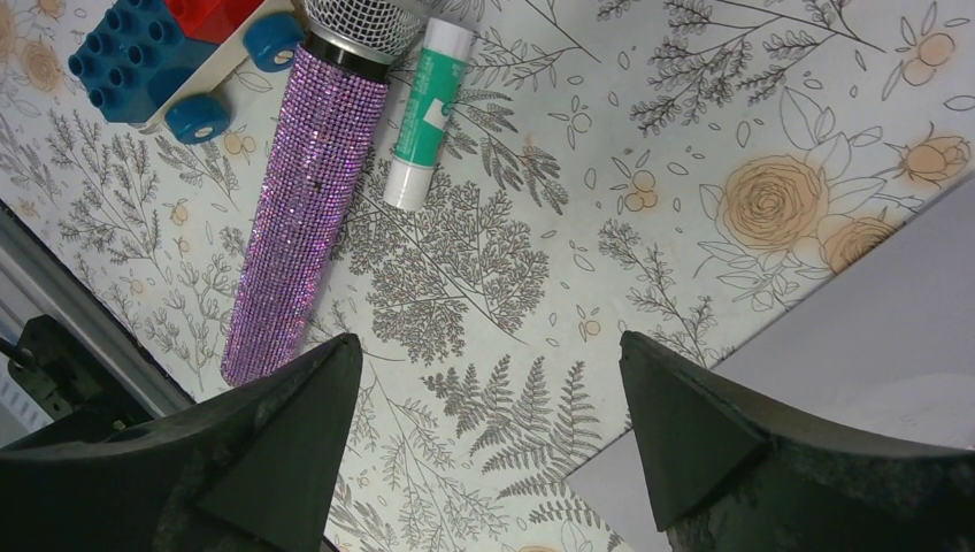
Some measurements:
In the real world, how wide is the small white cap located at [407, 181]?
0.018 meters

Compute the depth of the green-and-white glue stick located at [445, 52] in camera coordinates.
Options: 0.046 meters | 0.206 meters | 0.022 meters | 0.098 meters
0.206 meters

